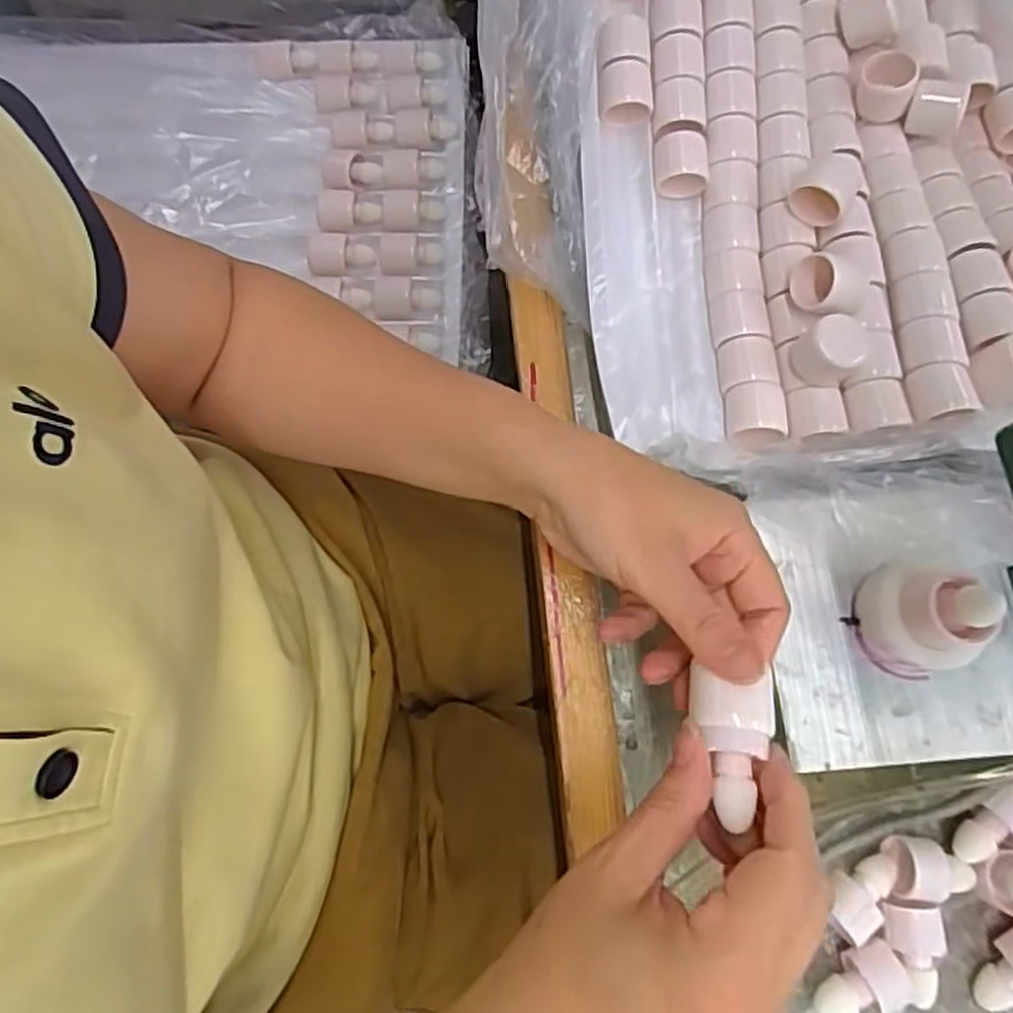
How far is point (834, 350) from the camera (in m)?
0.381
